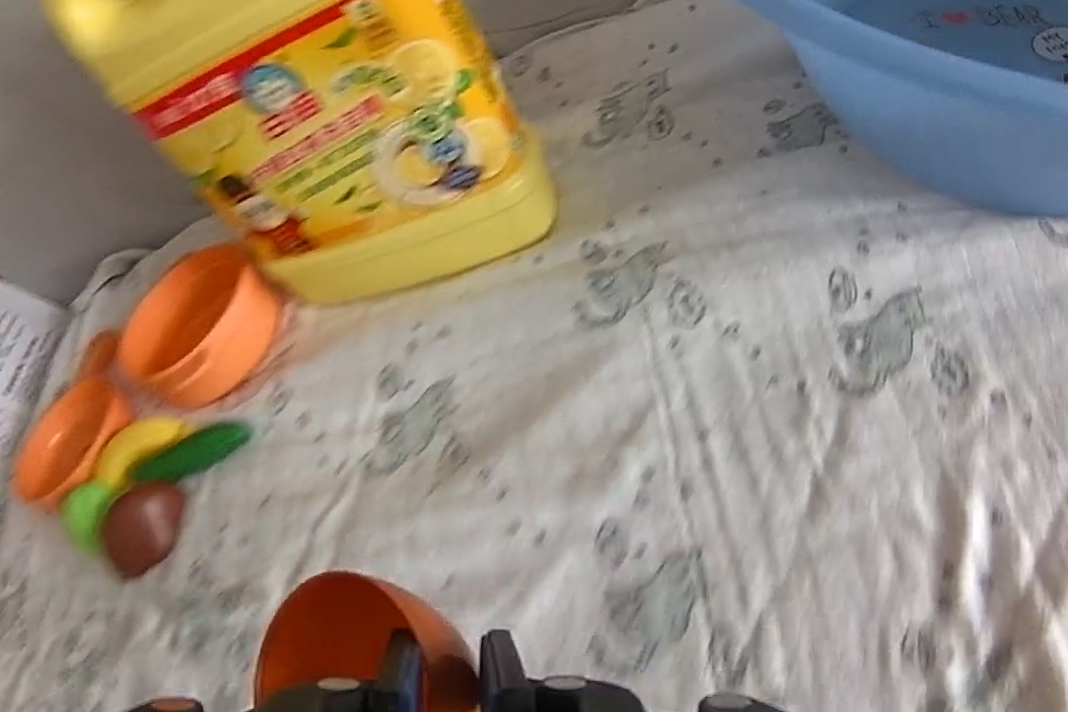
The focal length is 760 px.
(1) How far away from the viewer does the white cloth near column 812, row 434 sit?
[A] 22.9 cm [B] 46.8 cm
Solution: [A]
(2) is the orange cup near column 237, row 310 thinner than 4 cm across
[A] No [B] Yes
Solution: [A]
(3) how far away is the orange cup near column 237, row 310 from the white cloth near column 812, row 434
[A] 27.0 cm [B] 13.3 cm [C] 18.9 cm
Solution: [A]
